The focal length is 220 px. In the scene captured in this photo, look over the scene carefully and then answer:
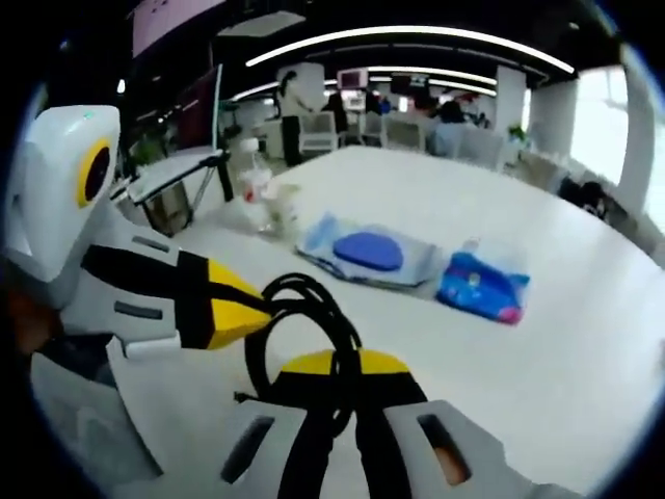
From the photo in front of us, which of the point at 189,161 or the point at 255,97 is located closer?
the point at 189,161

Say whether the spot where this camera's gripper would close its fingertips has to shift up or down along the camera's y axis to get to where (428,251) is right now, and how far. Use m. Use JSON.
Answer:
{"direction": "up", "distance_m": 0.059}

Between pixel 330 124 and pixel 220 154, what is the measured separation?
2.280m

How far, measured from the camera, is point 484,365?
0.185 meters

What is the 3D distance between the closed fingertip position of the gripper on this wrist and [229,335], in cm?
7.8

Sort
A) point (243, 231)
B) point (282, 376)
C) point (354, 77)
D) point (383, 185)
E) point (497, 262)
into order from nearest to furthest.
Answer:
point (282, 376)
point (497, 262)
point (243, 231)
point (383, 185)
point (354, 77)

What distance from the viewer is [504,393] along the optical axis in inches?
5.98

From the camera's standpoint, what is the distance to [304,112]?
2.315 m

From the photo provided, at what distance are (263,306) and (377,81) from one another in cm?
557.0

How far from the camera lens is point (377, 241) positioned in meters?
0.348

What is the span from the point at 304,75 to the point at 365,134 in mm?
3165

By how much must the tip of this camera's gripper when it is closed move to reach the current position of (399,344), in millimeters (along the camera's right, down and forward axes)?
(51, 45, 94)

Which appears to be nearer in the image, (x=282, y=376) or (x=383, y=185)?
(x=282, y=376)

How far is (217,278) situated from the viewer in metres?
0.120

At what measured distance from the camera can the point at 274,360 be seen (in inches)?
8.31

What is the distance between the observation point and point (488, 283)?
25.7 centimetres

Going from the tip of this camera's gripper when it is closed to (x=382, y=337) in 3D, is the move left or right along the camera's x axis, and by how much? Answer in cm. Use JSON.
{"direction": "right", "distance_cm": 3.3}

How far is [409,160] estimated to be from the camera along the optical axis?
2.617 ft

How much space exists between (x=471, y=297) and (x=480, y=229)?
0.218 metres

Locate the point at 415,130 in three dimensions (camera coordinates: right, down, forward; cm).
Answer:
(65.9, -112.4, 171.3)

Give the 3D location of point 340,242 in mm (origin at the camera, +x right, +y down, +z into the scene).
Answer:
(-4, -17, 353)

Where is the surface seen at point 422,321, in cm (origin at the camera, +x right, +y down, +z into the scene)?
(9.5, 8.2, 24.3)

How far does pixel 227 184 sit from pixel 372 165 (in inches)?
20.22

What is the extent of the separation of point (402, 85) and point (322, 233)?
3274 millimetres

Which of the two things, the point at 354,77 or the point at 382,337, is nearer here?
the point at 382,337

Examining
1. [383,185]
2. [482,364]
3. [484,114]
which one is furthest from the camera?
[484,114]

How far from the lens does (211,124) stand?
1.318ft
